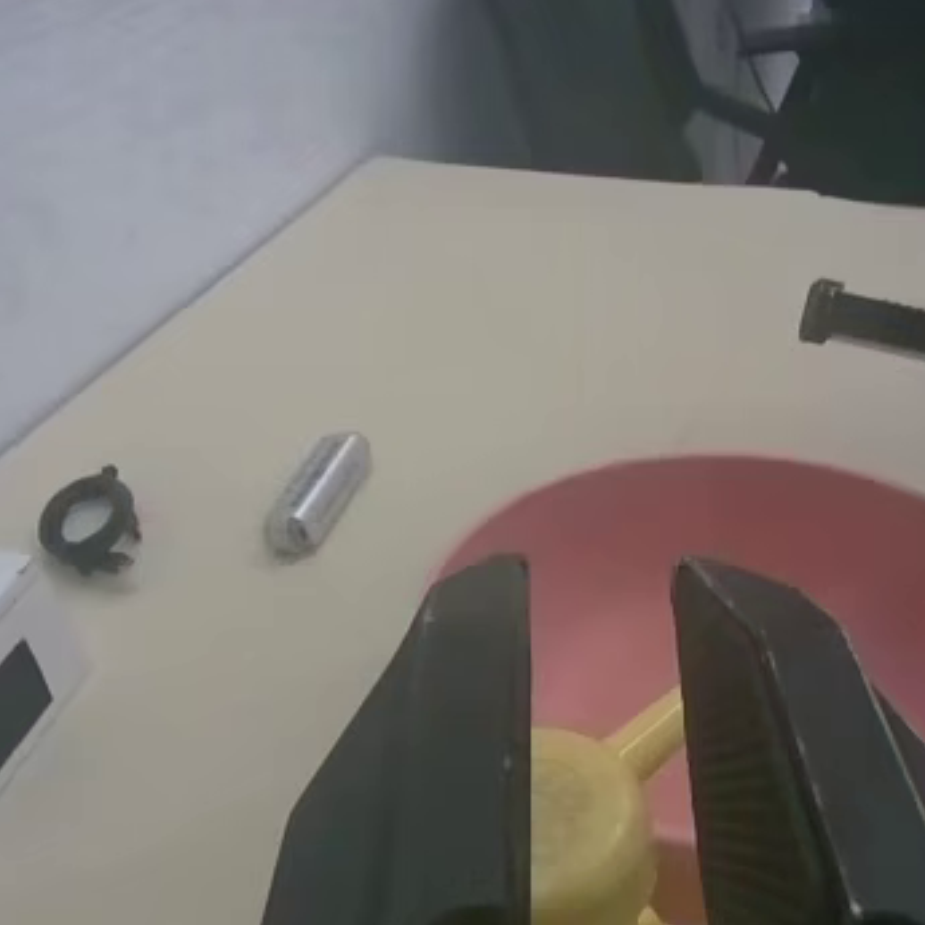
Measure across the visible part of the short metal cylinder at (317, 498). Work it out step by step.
Physical size ~ 6.9 cm
Opposite edges: (280, 556), (359, 435)
Size in pixels = sqrt((359 - 280)**2 + (556 - 435)**2) = 145 px
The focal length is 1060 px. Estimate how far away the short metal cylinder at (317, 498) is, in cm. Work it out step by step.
Depth = focal length * physical size / size in pixels = 1060 * 6.9 / 145 = 50.4 cm
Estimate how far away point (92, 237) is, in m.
0.669
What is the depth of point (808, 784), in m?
0.064
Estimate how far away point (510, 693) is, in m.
0.071
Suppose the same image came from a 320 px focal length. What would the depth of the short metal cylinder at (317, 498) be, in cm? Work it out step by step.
Depth = focal length * physical size / size in pixels = 320 * 6.9 / 145 = 15.2 cm
